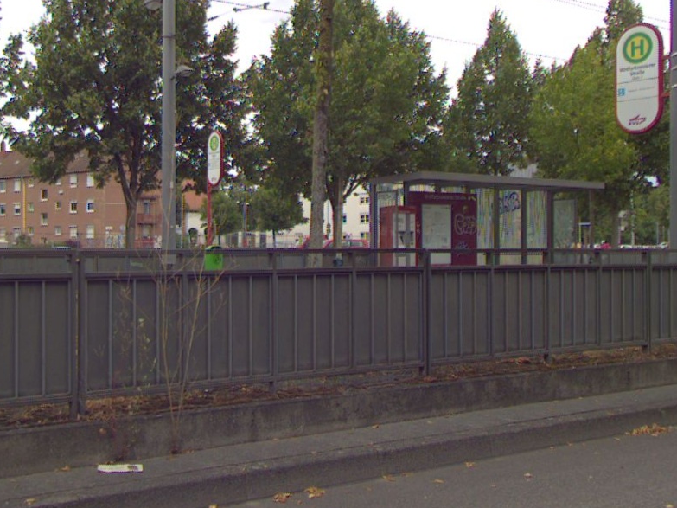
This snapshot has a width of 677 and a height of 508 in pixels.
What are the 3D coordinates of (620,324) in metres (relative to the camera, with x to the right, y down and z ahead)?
(2.50, 0.60, 8.31)

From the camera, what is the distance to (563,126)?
91.1 ft

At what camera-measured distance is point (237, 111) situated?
3137 centimetres

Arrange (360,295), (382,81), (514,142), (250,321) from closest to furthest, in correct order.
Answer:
(250,321)
(360,295)
(382,81)
(514,142)

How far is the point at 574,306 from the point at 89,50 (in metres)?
24.2

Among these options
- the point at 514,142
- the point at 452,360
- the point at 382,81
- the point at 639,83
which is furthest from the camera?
the point at 514,142

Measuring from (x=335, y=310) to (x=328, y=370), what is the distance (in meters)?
0.46

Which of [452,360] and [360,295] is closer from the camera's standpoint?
[360,295]

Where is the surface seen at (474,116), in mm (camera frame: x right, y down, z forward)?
(6181, -6237, 41573)

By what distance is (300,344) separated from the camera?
233 inches

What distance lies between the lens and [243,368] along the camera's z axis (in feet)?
18.5

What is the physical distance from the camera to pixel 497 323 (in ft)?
23.8

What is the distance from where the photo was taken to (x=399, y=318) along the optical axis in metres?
6.57

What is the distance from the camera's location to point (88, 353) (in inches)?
194

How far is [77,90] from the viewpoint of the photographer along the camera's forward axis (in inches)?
1061

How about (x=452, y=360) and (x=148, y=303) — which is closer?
(x=148, y=303)

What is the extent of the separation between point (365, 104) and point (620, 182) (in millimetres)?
31277

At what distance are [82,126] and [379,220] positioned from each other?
12.9 m

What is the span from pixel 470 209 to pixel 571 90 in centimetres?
495

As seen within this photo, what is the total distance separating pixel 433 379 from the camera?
6597 millimetres

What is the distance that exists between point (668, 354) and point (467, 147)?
36449mm

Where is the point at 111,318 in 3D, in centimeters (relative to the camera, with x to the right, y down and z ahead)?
(-136, 37, 498)

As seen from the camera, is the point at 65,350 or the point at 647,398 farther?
the point at 647,398
